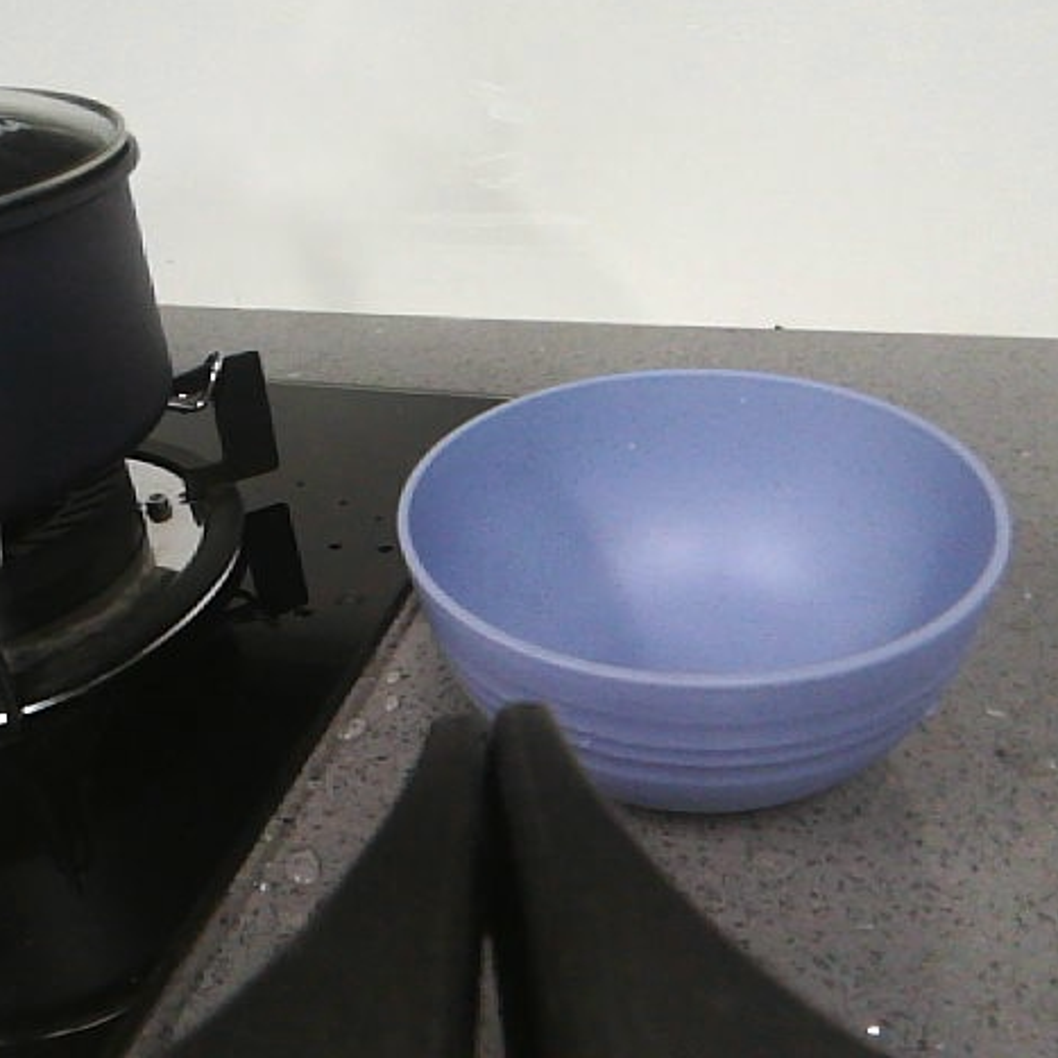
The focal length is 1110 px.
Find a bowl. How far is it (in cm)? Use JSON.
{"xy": [737, 569], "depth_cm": 34.0}
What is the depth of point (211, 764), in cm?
30.8
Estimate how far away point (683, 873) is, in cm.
26.7
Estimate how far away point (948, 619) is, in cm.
22.5
